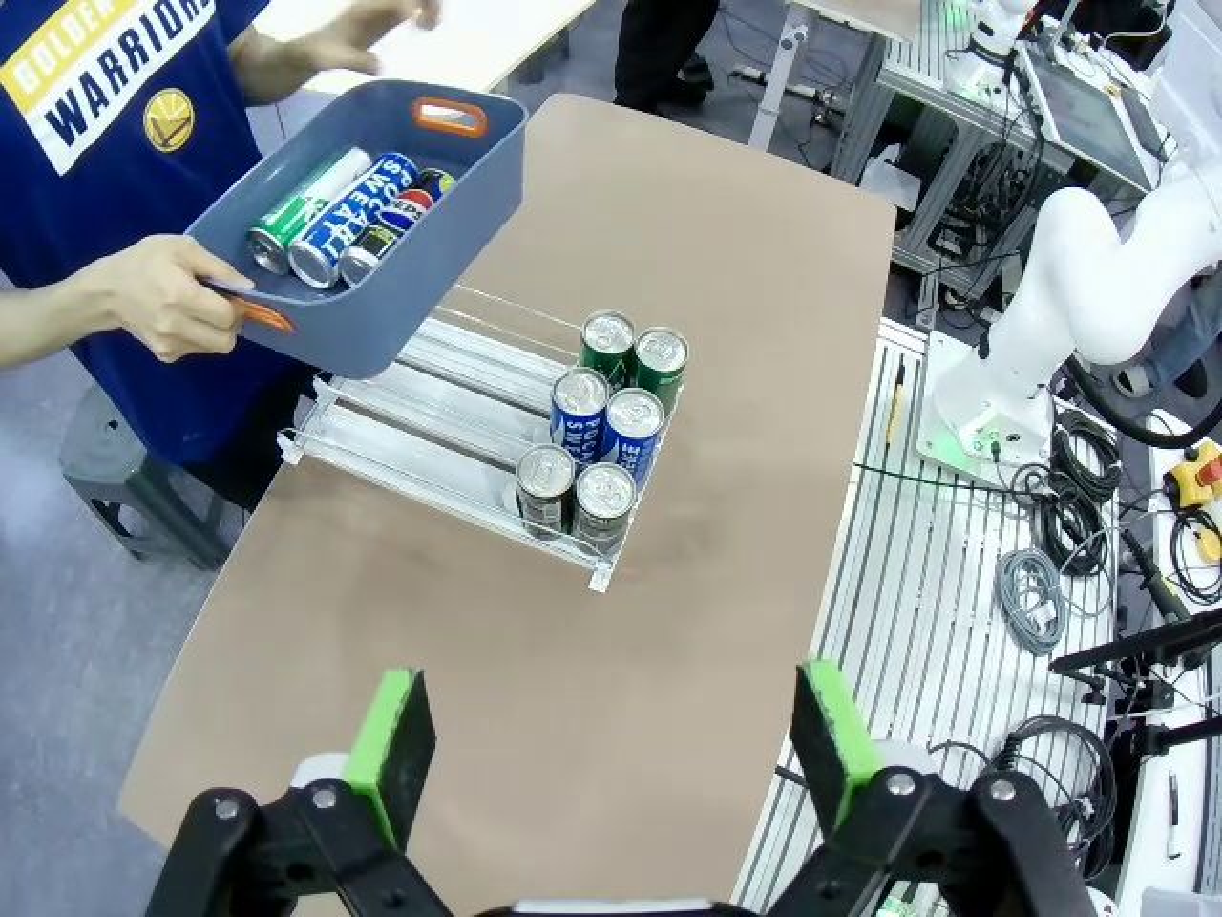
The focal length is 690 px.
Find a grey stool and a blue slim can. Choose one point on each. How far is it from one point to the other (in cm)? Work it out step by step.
Grey stool: pixel (107, 467), depth ~ 114.3 cm
Blue slim can: pixel (634, 409), depth ~ 60.5 cm
Gap across the image ~ 106.0 cm
Depth gap = 114.3 - 60.5 = 53.8 cm
Distance = sqrt(gap across the image**2 + depth gap**2) = sqrt(106.0**2 + 53.8**2) = 118.9 cm
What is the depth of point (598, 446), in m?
0.657
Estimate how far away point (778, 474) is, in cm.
75.4
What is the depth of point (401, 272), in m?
0.466
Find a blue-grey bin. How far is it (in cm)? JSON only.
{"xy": [350, 333], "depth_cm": 46.3}
